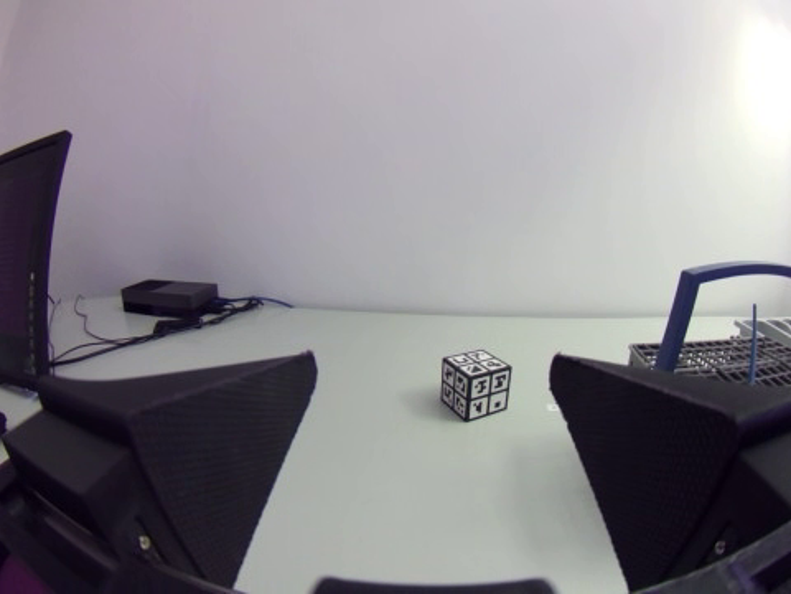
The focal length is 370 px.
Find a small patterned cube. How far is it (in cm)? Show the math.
Position in the image: (475, 373)
Opposite edges: (442, 385), (508, 385)
Size in pixels = 508 - 442 = 66 px
Physical size ~ 7.9 cm
Depth = focal length * physical size / size in pixels = 370 * 7.9 / 66 = 44.3 cm
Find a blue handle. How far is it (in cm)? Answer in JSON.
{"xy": [699, 274], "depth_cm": 23.5}
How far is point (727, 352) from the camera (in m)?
0.29
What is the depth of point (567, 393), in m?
0.09
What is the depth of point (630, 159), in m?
0.74
